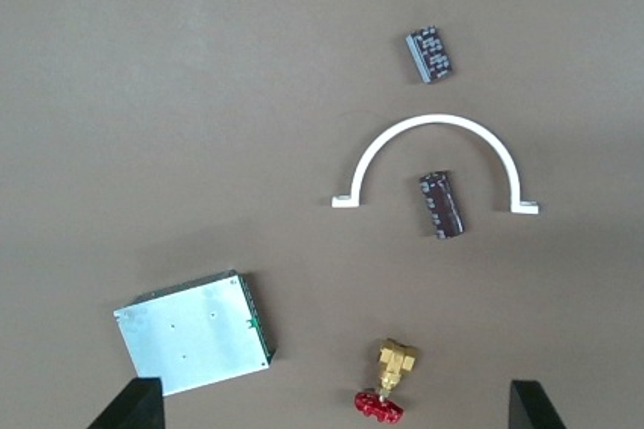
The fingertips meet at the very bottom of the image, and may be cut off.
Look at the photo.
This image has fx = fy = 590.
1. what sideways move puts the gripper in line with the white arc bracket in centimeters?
right: 7.0
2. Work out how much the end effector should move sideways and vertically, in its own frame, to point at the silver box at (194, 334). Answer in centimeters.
left: 16.5 / down: 11.4
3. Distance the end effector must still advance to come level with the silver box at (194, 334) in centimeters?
40.0
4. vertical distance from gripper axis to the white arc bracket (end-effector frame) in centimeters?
up: 9.3
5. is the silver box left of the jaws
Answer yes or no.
Yes.
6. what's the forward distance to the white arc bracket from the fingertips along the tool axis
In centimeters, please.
39.9
